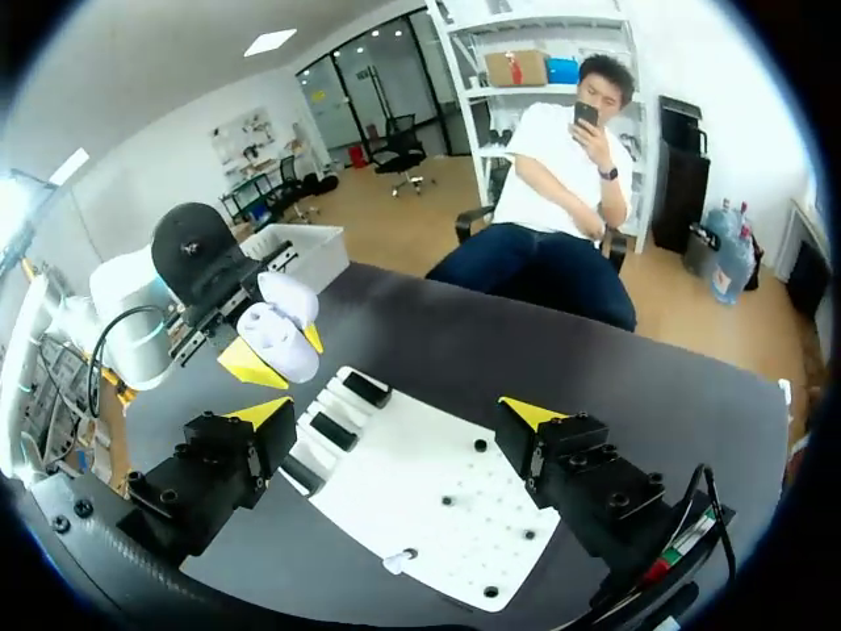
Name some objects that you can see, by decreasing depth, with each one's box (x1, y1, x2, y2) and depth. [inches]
- black office chair: [271, 155, 319, 223], 120.5 in
- black office chair: [372, 114, 427, 197], 101.6 in
- black office chair: [455, 160, 628, 310], 30.5 in
- white plastic bin: [240, 223, 350, 293], 18.7 in
- white perforated board: [292, 367, 560, 611], 8.6 in
- small white plastic part: [258, 272, 319, 330], 5.0 in
- small white plastic part: [237, 302, 319, 383], 4.9 in

